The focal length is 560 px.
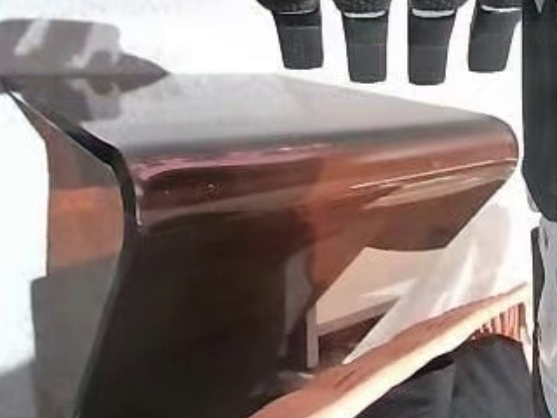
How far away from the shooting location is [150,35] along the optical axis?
0.557m

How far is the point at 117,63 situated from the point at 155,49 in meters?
0.037

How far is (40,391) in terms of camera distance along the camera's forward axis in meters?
0.570

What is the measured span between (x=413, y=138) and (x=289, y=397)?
0.152 meters

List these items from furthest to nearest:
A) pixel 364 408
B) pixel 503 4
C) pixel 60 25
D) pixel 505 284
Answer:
pixel 505 284 → pixel 60 25 → pixel 364 408 → pixel 503 4

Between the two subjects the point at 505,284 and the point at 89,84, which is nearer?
the point at 89,84

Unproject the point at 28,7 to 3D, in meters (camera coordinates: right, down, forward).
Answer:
(-0.209, -0.173, 0.511)

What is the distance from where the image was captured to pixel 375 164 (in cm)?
30.5

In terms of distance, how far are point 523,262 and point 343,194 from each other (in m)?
0.689

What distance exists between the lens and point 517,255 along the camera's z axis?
34.29 inches

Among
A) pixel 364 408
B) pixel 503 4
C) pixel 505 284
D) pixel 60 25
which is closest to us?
pixel 503 4

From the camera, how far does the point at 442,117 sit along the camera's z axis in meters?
0.350

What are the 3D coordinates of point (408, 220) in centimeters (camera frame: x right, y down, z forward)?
(8.0, 0.8, 34.5)

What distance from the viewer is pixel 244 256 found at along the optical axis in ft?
0.968

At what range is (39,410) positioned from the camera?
572 mm

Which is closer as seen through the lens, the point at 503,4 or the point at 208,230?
the point at 503,4

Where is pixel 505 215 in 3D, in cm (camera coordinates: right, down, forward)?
(35.4, 1.5, 84.6)

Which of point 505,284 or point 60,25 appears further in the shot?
point 505,284

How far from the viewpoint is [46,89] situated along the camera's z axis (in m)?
0.529

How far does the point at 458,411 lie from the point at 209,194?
15.7 cm

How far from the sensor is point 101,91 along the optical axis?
54.8 cm

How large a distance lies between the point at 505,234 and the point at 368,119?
601 mm

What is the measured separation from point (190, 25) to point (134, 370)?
358 mm
